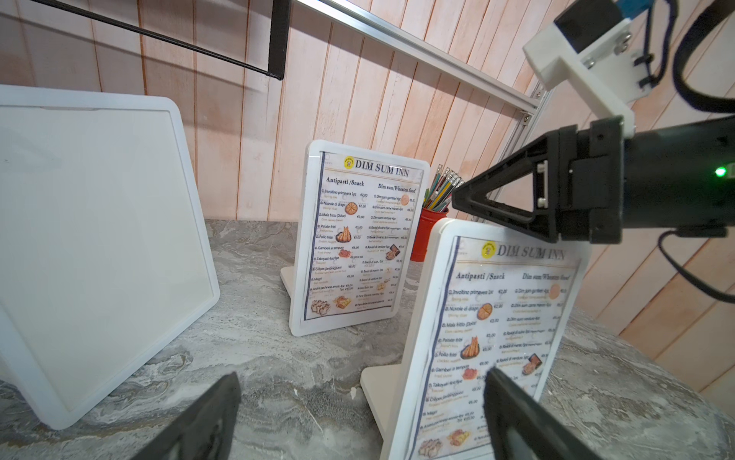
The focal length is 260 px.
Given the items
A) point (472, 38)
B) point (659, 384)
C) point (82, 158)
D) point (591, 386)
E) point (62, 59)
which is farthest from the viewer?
point (472, 38)

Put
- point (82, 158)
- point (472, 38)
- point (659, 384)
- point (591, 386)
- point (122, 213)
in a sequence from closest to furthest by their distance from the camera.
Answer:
point (82, 158) → point (122, 213) → point (591, 386) → point (659, 384) → point (472, 38)

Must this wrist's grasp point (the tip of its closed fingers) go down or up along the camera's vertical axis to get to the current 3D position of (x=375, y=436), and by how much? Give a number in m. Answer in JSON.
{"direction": "down", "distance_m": 0.132}

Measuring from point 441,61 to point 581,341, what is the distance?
1.953 feet

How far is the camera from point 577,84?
16.7 cm

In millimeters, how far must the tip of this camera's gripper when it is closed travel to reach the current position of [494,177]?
163

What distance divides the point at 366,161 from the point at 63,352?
285 millimetres

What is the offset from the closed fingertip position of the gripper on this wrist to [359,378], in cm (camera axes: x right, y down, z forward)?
(-0.2, 10.4, 20.2)

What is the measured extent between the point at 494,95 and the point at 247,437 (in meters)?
0.787

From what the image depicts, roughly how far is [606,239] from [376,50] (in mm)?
526

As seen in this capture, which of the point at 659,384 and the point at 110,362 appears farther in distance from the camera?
the point at 659,384

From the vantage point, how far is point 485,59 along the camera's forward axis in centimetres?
63.4

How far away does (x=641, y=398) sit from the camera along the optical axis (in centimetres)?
39.9

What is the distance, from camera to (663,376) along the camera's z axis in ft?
1.528

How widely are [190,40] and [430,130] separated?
52.0 cm

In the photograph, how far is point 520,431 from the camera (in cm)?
7.2

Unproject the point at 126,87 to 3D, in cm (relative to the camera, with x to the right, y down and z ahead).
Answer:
(-34.2, -20.3, 37.5)

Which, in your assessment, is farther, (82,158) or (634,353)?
(634,353)

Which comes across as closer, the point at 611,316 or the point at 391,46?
the point at 391,46

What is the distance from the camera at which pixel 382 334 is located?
0.361 metres

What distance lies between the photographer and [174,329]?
0.892 ft

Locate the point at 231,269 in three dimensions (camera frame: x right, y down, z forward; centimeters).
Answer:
(-19.4, 4.8, 38.6)

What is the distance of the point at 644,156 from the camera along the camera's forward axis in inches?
5.39

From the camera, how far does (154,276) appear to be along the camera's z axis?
24.3 centimetres

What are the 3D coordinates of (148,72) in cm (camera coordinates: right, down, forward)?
(-31.4, -22.6, 38.0)

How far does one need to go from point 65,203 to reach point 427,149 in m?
0.668

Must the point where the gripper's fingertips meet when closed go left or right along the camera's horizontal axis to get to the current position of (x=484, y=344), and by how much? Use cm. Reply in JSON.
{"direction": "right", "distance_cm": 10.0}
